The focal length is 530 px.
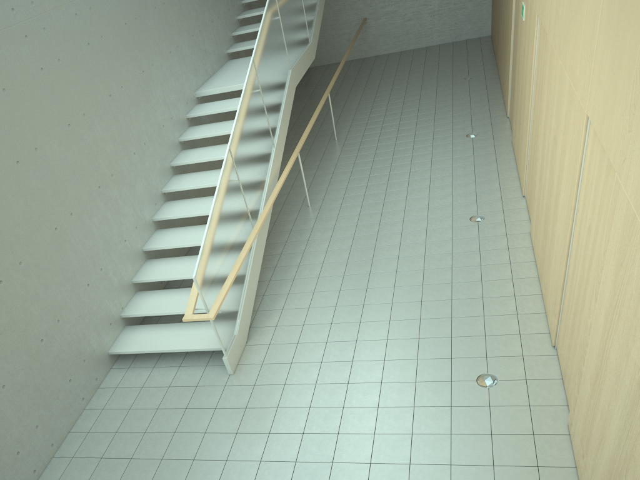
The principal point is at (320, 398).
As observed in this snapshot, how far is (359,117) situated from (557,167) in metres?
7.19

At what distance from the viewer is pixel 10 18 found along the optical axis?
476 centimetres

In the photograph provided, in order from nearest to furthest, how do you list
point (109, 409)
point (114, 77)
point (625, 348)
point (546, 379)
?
point (625, 348) → point (546, 379) → point (109, 409) → point (114, 77)

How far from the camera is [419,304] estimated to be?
582 cm

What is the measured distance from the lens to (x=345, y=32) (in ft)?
44.8

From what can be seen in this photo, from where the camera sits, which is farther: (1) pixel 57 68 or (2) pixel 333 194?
(2) pixel 333 194

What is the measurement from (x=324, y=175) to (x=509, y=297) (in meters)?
4.64

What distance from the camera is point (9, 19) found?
4.76 metres

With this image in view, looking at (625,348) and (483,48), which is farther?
(483,48)

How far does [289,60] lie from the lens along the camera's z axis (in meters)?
7.59

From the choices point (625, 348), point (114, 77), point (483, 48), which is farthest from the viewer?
point (483, 48)

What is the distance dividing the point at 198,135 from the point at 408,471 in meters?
5.91

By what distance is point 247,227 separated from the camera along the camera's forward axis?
6.03 meters

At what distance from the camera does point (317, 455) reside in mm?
4564

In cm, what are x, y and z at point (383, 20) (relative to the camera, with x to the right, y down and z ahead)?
(159, -950, 1334)

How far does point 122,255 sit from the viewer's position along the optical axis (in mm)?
6304

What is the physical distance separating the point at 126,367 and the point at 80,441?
109 centimetres

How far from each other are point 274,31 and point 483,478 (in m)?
6.46

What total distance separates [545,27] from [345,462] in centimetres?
459

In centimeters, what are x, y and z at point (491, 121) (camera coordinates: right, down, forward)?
(296, -479, 917)

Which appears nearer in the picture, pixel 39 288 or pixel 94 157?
pixel 39 288

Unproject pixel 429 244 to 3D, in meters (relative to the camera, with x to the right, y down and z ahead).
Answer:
(1.38, -1.94, 6.67)

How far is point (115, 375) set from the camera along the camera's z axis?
5957mm
